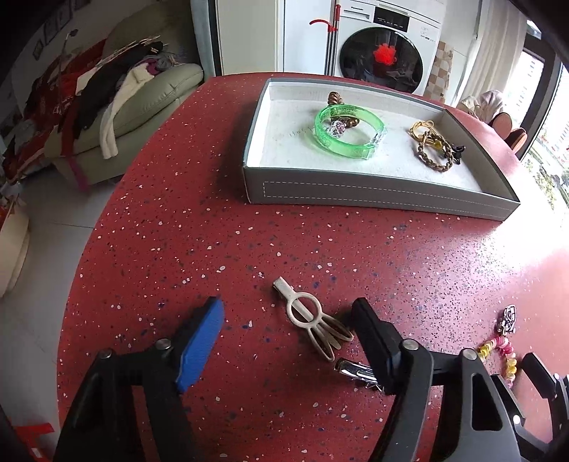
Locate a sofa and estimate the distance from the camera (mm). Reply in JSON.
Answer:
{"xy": [142, 107], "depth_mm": 582}

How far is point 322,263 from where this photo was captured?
0.138m

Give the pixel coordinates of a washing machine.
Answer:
(384,53)

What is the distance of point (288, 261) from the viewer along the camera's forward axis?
13.9 centimetres

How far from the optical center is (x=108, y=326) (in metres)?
0.110

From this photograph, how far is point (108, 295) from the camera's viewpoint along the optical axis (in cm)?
12.2

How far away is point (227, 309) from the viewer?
12.2 cm

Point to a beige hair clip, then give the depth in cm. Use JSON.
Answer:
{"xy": [313, 320], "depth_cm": 11.6}

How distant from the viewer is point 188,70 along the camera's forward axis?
2.191 feet

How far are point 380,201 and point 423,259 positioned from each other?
5.5 cm

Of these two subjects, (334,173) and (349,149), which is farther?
(349,149)

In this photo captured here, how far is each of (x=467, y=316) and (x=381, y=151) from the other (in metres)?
0.175

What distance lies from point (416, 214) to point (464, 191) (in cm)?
4.9

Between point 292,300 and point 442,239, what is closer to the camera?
point 292,300

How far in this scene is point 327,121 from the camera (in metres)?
0.224

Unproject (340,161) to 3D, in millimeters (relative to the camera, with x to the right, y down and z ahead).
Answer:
(49, -75, 186)

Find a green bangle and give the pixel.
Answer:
[349, 132]

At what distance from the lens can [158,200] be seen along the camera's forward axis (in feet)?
0.555

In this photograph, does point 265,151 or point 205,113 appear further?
point 205,113

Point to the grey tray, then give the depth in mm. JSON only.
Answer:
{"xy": [356, 194], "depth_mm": 147}

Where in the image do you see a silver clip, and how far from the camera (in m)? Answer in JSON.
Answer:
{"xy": [356, 371], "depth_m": 0.093}

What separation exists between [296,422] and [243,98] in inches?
14.95

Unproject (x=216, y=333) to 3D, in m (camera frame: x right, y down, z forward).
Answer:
(-0.035, 0.046, 0.100)
